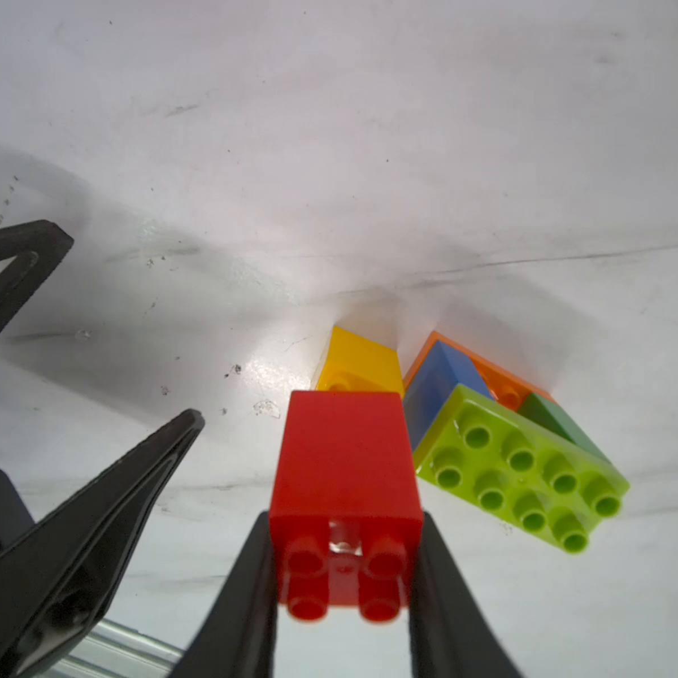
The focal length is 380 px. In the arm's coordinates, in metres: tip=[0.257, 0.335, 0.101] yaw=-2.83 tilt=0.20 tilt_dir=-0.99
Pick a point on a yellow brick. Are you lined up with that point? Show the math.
Yellow brick: at (360, 363)
Where the gripper would land: (344, 541)
Offset right in the image ≈ 0.003 m
Offset up in the image ≈ 0.020 m
Image right, in the arm's axes = (cos(yaw), sin(yaw)) = (cos(-2.83), sin(-2.83)) = (-0.952, -0.307)
Image up, in the arm's axes = (-sin(yaw), cos(yaw)) = (0.307, -0.952)
Move = offset right × image right + offset up × image up = 0.003 × (-0.952, -0.307) + 0.020 × (0.307, -0.952) = (0.003, -0.020) m
New position = tip + move = (0.257, 0.335) + (0.003, -0.020) = (0.260, 0.315) m
Length of the move = √(0.003² + (-0.020)²) = 0.02022 m
Lined up (within 0.02 m)? 0.02022 ≥ 0.02, so no
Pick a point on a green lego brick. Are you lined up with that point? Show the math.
Green lego brick: at (488, 455)
Where the gripper would land: (344, 541)
Offset right in the image ≈ 0.045 m
Offset up in the image ≈ 0.003 m
Image right, in the arm's axes = (cos(yaw), sin(yaw)) = (cos(-2.83), sin(-2.83)) = (-0.952, -0.307)
Image up, in the arm's axes = (-sin(yaw), cos(yaw)) = (0.307, -0.952)
Move = offset right × image right + offset up × image up = 0.045 × (-0.952, -0.307) + 0.003 × (0.307, -0.952) = (-0.042, -0.017) m
New position = tip + move = (0.257, 0.335) + (-0.042, -0.017) = (0.215, 0.318) m
Length of the move = √((-0.042)² + (-0.017)²) = 0.045 m
Lined up (within 0.02 m)? 0.045 ≥ 0.02, so no
